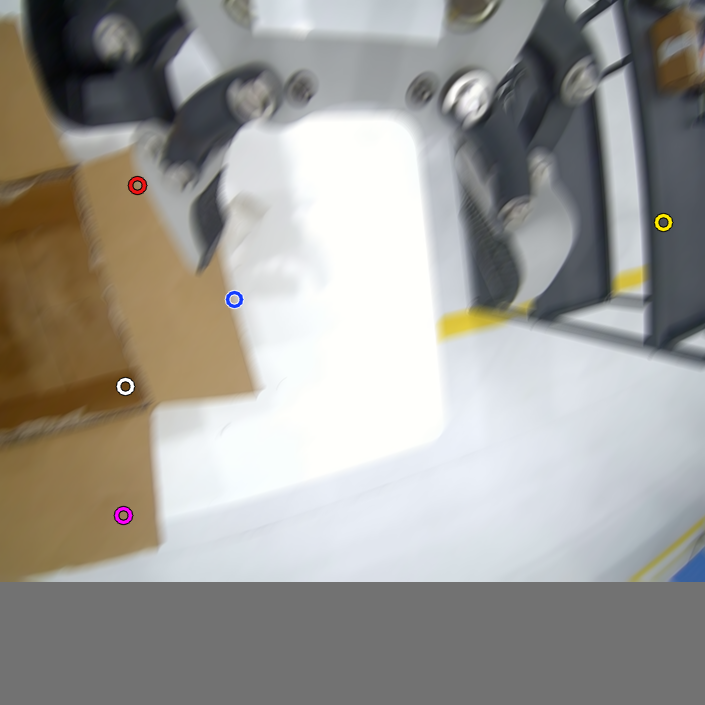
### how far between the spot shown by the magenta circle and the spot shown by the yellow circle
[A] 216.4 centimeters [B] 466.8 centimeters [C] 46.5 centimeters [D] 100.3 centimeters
D

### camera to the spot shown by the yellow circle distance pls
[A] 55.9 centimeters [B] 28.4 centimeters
A

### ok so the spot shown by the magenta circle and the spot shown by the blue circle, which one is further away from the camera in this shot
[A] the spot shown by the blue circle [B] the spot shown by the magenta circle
A

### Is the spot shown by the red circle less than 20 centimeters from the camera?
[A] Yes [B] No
B

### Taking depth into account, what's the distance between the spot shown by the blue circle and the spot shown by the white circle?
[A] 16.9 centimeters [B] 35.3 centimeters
A

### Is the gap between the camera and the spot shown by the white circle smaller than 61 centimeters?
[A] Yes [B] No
A

